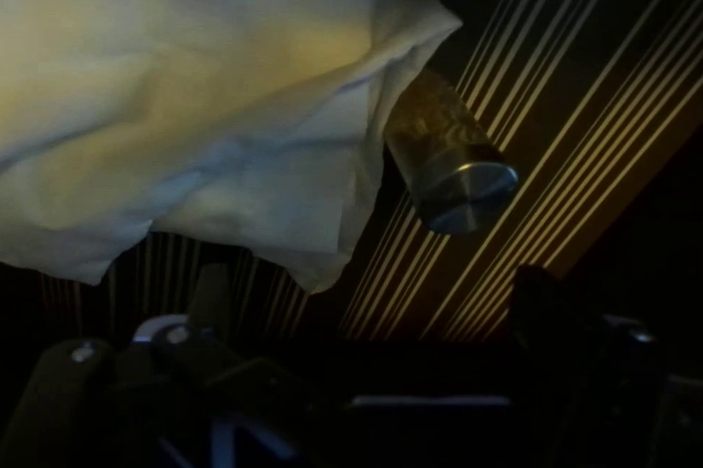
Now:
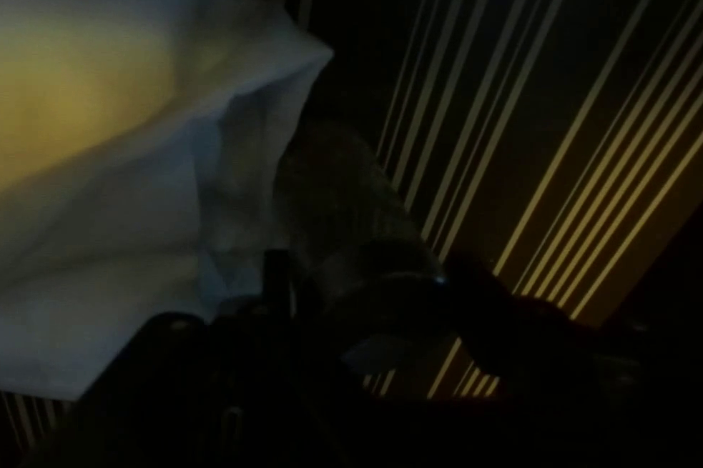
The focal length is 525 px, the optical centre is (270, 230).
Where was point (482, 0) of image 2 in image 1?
out of view
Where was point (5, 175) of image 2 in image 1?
[261, 84]
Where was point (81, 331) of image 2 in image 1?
[272, 194]
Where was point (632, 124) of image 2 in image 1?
[634, 89]
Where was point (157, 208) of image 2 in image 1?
[346, 114]
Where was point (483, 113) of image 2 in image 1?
[533, 71]
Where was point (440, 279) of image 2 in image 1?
[513, 172]
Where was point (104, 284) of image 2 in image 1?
[297, 163]
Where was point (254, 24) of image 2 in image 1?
[417, 0]
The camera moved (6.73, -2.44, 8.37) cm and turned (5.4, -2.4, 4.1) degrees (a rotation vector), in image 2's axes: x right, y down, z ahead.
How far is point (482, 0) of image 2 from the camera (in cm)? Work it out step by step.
In image 1: out of view, so can't triangulate
Depth ~ 17.9 cm
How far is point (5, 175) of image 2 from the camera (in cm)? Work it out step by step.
In image 1: (261, 84)
Lens distortion: small
Without the rotation = (261, 84) rotated by (-5.4, 2.4, -4.1) degrees = (275, 136)
Disparity in x = 275 - 5 = 270 px
Pixels from centre = 275 - 270 = 5 px
Depth = (focal length * move right - pixels from centre * move ahead) / disparity = (525 * 6.73 - 5 * 8.37) / 270 = (3533.25 - 41.85) / 270 = 3491.4 / 270 = 12.9 cm
